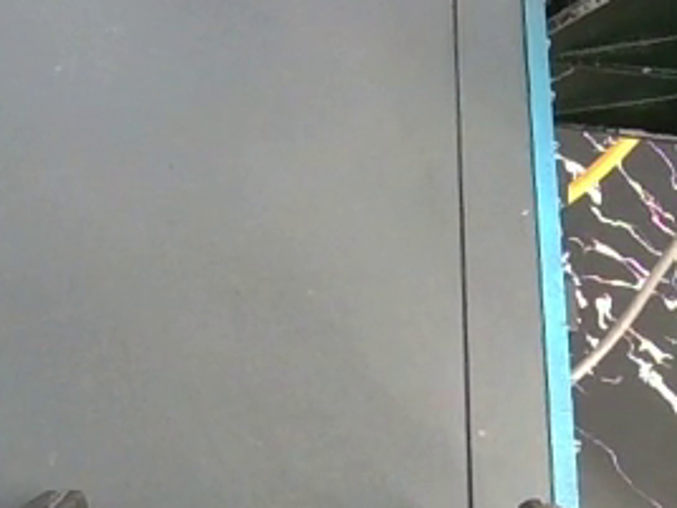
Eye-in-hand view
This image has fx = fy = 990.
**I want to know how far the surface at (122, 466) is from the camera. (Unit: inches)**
5.9 inches

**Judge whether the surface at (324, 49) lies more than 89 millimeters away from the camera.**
yep

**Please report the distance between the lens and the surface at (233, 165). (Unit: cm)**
18.1 centimeters

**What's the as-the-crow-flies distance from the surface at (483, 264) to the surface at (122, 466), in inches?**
3.2 inches

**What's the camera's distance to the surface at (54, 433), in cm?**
14.7 centimeters

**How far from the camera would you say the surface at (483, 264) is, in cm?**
19.1 centimeters

